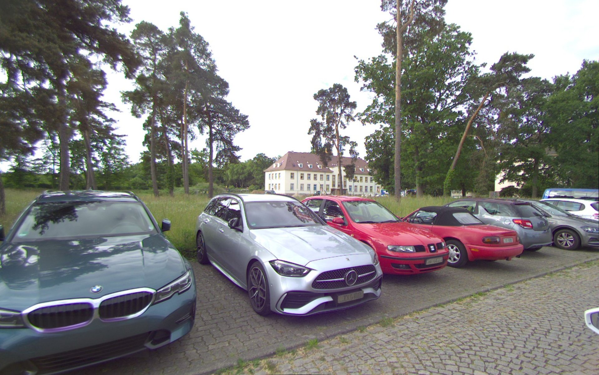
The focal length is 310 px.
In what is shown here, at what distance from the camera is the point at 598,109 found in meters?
52.6

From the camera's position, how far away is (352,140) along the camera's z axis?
192 feet

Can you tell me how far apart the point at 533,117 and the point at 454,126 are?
43.8 feet

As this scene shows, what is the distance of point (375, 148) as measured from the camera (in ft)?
240

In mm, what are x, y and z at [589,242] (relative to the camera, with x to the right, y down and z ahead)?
(8469, 1473, 9036)

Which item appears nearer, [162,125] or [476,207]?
[476,207]

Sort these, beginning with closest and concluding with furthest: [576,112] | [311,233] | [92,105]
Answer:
[311,233] < [92,105] < [576,112]

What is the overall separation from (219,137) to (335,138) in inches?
849

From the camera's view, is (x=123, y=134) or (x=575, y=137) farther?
(x=575, y=137)

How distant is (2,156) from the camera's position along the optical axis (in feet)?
22.6

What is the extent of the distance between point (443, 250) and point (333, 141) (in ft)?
176

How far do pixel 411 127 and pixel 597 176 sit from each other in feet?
107

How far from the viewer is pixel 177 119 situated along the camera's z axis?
41.9 metres

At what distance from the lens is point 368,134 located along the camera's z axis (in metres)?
76.9

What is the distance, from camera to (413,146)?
1825 inches

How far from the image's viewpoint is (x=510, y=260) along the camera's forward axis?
7.22 meters

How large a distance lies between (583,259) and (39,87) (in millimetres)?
13871

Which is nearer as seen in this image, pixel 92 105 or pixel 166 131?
pixel 92 105

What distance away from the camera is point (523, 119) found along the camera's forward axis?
4905 cm

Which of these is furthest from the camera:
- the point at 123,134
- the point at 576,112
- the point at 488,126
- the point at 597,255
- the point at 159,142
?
the point at 576,112

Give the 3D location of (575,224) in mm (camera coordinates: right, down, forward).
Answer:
(8183, 989, 9181)

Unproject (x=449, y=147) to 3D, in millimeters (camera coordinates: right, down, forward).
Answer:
(21420, -5861, 44714)

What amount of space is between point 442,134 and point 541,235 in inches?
1611
